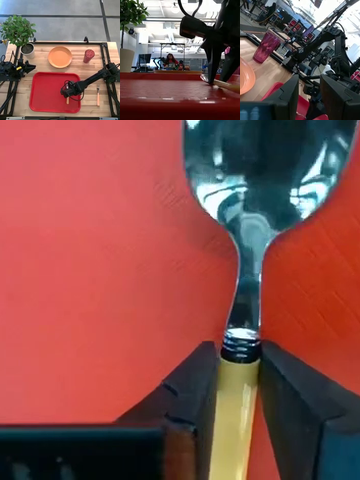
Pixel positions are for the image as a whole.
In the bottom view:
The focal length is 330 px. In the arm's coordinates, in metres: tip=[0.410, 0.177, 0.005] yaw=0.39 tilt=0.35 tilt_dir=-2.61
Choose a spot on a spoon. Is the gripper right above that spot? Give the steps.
Spoon: pixel (255, 234)
Where the gripper would land: (238, 353)
Error right in the image ≈ 0.003 m
Error up in the image ≈ 0.040 m
Image right, in the arm's axes = (cos(yaw), sin(yaw)) = (cos(0.39), sin(0.39)) = (0.925, 0.380)
Image up, in the arm's axes = (-sin(yaw), cos(yaw)) = (-0.380, 0.925)
Move = error right × image right + error up × image up = 0.003 × (0.925, 0.380) + 0.040 × (-0.380, 0.925) = (-0.012, 0.038) m
New position = tip + move = (0.410, 0.177) + (-0.012, 0.038) = (0.398, 0.215) m
Distance to move = √((-0.012)² + 0.038²) = 0.040 m
Lined up (within 0.02 m)? 0.040 ≥ 0.02, so no
